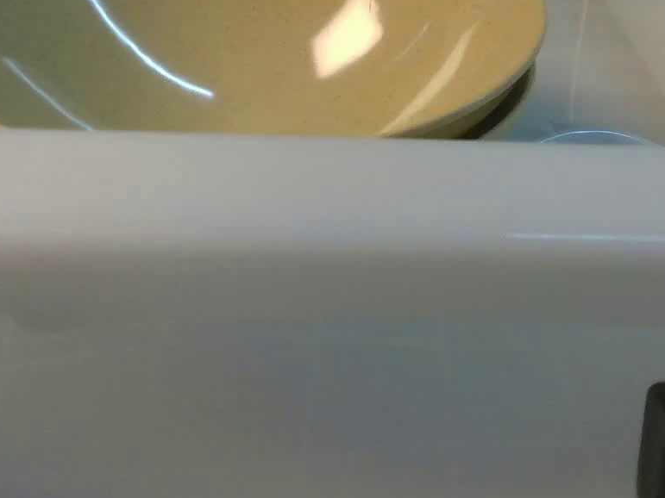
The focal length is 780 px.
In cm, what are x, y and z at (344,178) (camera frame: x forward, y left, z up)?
(12.5, -0.2, 1.1)

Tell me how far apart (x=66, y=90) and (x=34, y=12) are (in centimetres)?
3.3

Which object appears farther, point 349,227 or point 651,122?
point 651,122

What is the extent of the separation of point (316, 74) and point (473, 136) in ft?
0.503

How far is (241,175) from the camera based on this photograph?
0.126 m

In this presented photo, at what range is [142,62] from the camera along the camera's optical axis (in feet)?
1.194

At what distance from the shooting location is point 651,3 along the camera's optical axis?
0.464 meters

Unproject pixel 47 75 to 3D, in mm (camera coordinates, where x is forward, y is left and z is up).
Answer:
(326, 112, 69)

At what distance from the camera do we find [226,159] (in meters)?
0.128

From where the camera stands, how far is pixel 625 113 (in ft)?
1.454

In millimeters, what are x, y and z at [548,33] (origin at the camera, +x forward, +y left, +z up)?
(527, -149, 150)

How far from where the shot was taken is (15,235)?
12.1cm

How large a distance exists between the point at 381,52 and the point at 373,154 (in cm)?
25.4

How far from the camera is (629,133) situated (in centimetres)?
42.8

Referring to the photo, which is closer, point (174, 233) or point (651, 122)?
point (174, 233)

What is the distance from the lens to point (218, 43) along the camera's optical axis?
380mm

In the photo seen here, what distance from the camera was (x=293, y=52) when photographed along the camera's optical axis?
38.4 cm

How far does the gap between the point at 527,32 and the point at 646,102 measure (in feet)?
0.662

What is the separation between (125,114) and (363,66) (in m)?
0.110

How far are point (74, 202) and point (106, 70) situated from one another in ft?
0.803
